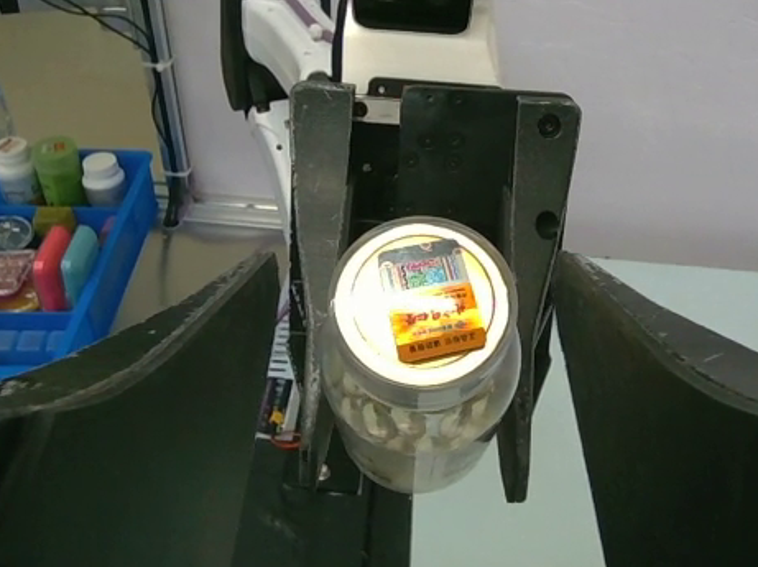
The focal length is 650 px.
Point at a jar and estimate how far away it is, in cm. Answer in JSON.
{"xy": [418, 405], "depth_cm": 13.8}
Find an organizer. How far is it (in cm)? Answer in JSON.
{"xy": [12, 344], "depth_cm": 62.7}
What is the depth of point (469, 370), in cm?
13.4
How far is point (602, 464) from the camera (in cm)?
11.0
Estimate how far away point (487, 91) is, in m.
0.23
